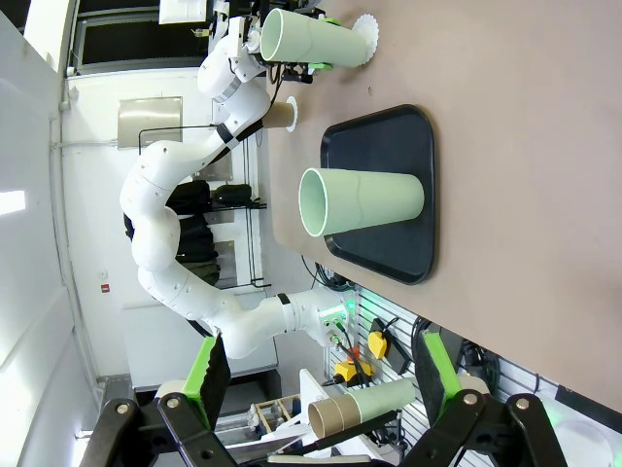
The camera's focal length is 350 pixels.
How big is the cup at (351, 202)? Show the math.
Actual size ≈ 17.2 cm
Edge pixels: (298, 202), (423, 202)
Size in pixels = 423 − 298 = 125 px
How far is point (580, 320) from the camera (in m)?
0.270
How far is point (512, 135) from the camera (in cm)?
32.7
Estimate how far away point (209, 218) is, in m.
3.913
